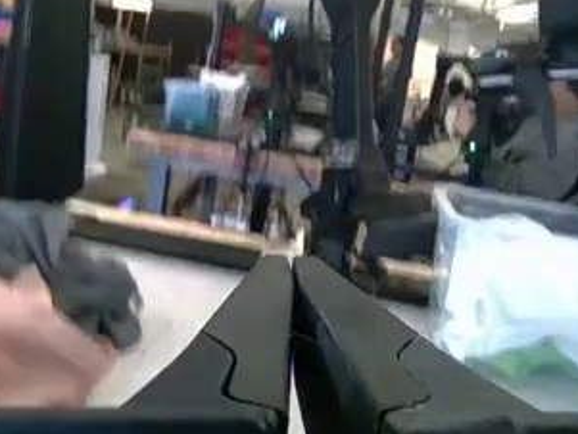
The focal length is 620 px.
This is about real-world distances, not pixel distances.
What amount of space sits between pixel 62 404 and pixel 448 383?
394 millimetres

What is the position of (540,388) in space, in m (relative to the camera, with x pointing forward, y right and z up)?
(0.584, 0.223, -0.153)

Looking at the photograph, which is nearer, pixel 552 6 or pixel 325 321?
pixel 325 321

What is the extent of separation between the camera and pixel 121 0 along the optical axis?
188.14 inches

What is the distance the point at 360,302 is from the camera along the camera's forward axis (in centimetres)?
8.6

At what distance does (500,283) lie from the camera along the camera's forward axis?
0.568 metres

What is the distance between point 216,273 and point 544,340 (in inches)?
14.64

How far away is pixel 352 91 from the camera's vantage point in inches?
28.83

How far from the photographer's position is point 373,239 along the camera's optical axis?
2.529ft

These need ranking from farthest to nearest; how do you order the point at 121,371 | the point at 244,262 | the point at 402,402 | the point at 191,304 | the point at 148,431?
the point at 244,262
the point at 191,304
the point at 121,371
the point at 402,402
the point at 148,431

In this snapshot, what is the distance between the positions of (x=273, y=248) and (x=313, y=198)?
130 millimetres

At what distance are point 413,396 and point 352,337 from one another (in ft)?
0.047

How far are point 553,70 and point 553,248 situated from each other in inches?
6.08

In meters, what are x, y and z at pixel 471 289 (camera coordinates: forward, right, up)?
(0.584, 0.164, -0.065)

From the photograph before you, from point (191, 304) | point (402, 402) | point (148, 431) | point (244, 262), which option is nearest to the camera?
point (148, 431)

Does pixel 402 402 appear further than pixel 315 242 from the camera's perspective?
No

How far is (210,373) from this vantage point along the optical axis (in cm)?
6.5

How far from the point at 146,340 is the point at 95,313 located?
5.7cm

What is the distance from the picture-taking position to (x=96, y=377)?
17.07 inches

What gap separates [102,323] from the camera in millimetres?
544

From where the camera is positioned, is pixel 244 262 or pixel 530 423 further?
pixel 244 262

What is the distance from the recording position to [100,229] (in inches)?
32.76

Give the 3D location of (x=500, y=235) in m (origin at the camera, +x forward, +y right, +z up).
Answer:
(0.554, 0.181, -0.015)
